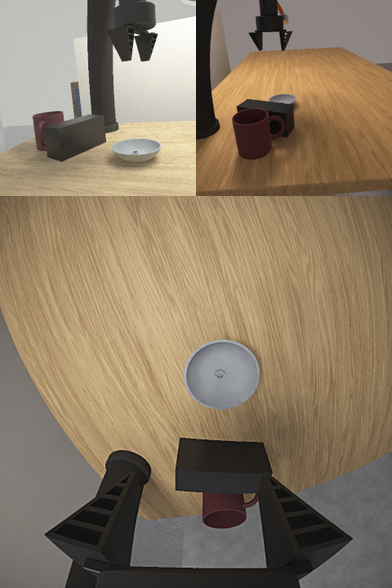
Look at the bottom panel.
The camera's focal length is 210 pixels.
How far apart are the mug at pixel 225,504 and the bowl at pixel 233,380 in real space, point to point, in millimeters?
203

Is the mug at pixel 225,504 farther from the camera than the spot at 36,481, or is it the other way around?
spot at 36,481

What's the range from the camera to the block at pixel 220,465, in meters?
0.292

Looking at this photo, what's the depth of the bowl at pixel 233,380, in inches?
11.3

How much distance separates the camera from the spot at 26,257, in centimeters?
20.3

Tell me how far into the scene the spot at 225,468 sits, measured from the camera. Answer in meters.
0.288

